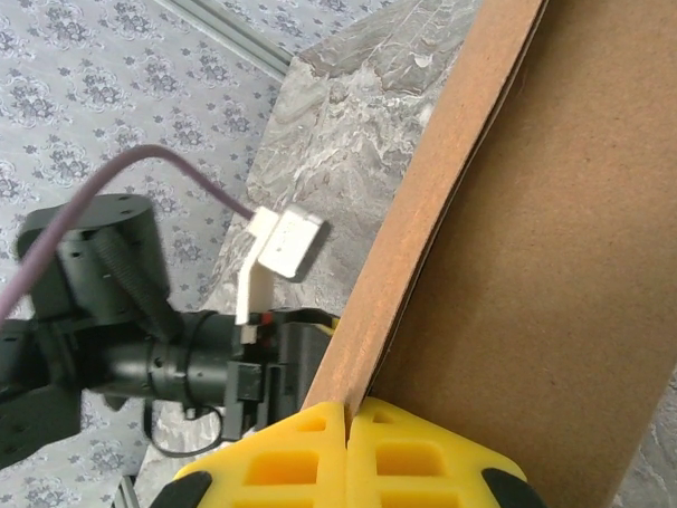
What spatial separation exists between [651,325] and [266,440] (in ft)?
0.259

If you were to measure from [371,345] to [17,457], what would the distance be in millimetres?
244

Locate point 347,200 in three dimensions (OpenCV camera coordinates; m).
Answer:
(0.010, -0.054, 0.439)

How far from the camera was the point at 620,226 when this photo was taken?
0.091 metres

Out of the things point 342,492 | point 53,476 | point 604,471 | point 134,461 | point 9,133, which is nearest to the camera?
point 342,492

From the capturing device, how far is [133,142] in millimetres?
652

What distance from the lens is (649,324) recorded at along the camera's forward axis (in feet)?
0.287

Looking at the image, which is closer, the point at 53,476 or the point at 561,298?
the point at 561,298

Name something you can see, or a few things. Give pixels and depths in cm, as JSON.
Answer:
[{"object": "paper box", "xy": [541, 269], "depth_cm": 9.5}]

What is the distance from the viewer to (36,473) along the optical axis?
0.619 m

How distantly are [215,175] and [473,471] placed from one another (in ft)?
2.350

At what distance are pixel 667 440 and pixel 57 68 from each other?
0.738 metres

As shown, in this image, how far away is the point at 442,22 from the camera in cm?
41.3

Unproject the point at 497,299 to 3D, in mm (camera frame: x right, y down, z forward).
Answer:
(36, 10, 97)

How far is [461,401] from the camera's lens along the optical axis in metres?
0.097

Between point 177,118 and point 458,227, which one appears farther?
point 177,118

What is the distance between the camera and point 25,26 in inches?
22.22

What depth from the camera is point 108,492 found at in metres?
0.678
